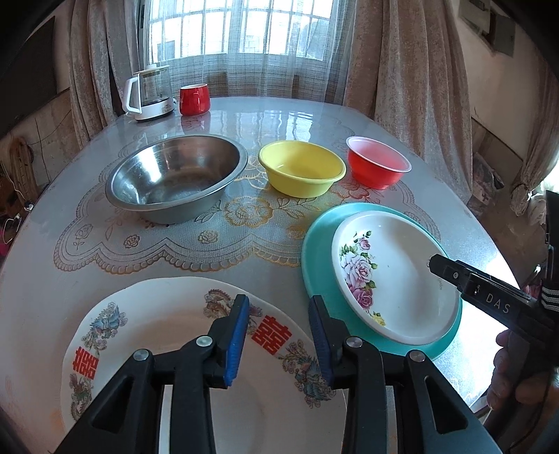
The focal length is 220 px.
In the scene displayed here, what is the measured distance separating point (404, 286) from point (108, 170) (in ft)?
1.639

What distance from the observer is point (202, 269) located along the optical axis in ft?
0.624

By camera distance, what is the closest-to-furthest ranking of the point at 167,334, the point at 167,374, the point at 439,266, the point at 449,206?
1. the point at 167,374
2. the point at 167,334
3. the point at 439,266
4. the point at 449,206

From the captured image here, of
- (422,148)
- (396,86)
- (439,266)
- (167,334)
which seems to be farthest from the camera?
(422,148)

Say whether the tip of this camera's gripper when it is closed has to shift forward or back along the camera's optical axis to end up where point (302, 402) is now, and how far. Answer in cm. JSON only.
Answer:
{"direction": "back", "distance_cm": 2.5}

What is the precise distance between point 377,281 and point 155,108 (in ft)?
2.209

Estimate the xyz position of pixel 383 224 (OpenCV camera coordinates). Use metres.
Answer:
(0.121, -0.022, 0.224)

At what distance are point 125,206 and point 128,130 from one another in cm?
48.7

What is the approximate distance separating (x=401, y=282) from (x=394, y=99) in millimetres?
910

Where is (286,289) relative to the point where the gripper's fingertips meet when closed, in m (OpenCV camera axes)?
(0.008, 0.006, 0.057)

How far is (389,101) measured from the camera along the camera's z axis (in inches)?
27.89

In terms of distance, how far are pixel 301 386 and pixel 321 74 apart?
119.7 cm

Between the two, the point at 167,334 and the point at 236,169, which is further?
the point at 236,169

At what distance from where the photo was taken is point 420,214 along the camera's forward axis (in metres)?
0.291

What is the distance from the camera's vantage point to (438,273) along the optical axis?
15.4cm

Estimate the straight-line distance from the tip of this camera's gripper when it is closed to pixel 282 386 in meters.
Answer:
0.058

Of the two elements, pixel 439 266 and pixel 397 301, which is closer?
pixel 439 266

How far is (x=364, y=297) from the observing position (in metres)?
0.176

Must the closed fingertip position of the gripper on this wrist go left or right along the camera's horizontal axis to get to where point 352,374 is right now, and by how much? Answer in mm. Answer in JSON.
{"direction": "right", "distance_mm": 27}

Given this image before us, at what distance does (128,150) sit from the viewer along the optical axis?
1.135 ft

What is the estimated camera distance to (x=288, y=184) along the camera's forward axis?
9.70 inches

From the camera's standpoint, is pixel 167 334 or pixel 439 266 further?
pixel 439 266

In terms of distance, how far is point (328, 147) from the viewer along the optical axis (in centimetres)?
39.9

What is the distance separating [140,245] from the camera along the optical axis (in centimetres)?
19.9

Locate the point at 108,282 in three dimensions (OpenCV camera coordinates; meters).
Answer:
(-0.172, 0.039, 0.165)

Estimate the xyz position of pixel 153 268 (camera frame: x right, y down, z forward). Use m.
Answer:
(-0.121, 0.024, 0.184)

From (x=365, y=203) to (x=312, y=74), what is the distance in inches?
38.53
